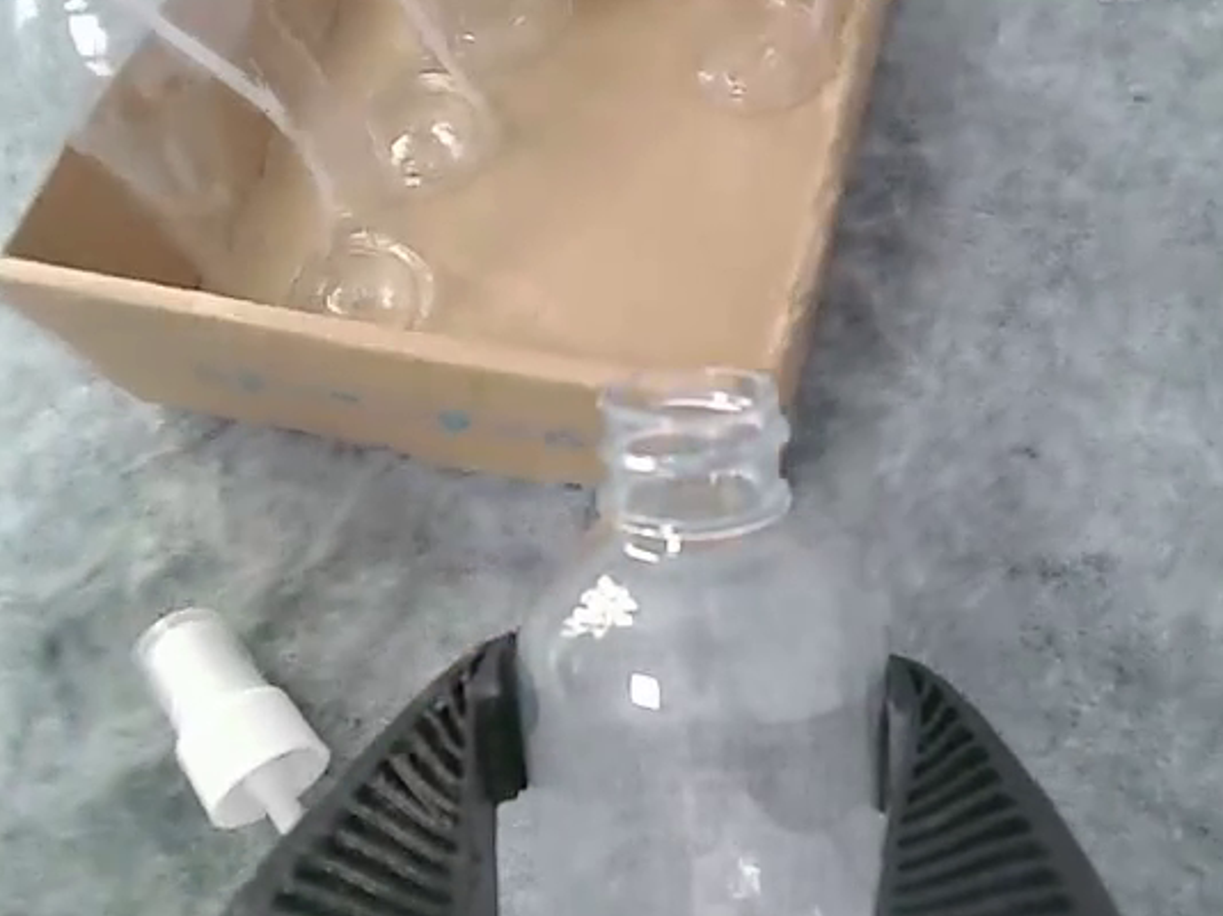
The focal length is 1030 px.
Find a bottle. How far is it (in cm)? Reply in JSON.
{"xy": [701, 658], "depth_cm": 12.0}
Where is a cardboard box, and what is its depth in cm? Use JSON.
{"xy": [646, 227], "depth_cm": 26.1}
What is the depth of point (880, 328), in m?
0.240
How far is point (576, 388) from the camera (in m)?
0.182
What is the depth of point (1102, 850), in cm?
19.4
